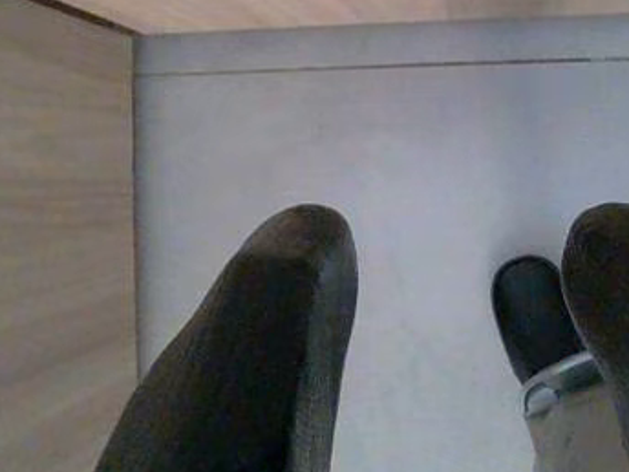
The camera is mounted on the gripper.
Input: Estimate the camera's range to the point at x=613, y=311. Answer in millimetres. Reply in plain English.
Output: It's roughly 84 mm from the lens.
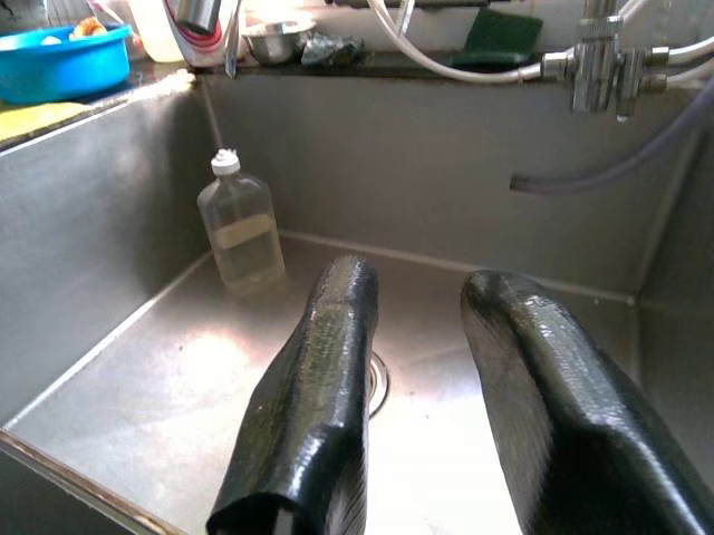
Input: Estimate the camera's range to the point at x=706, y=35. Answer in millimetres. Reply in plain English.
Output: It's roughly 357 mm from the lens.
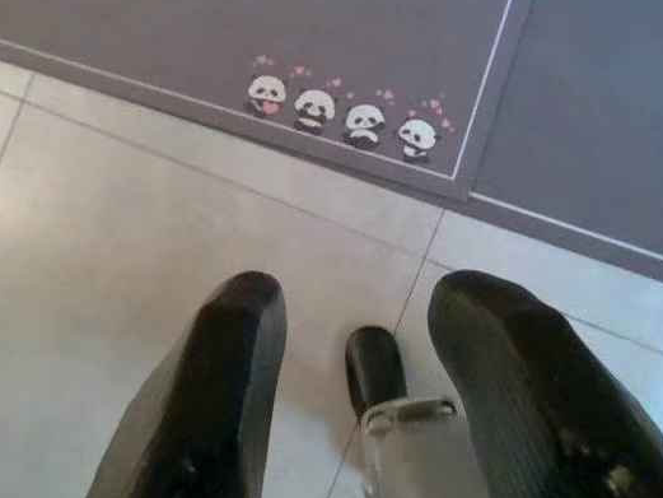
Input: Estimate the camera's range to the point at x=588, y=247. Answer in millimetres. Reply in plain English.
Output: It's roughly 639 mm from the lens.
